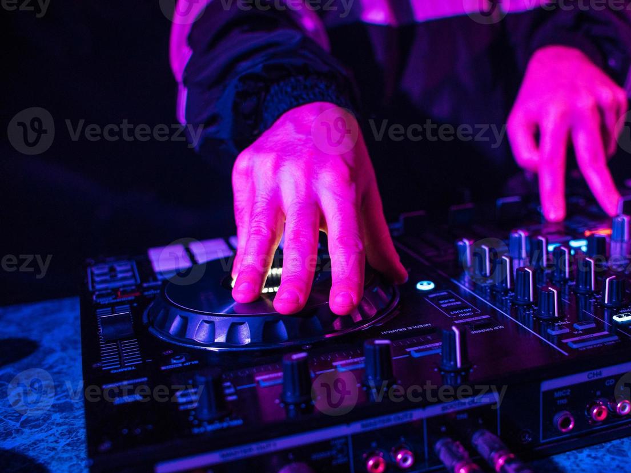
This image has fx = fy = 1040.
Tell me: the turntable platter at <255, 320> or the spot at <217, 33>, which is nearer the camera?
The turntable platter at <255, 320>.
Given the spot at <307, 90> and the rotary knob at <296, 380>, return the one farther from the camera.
The spot at <307, 90>.
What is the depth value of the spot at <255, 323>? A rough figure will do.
61 centimetres.
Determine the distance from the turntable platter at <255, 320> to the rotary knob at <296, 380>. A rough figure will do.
9 centimetres.
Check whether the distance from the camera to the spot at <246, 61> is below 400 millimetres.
Nope.
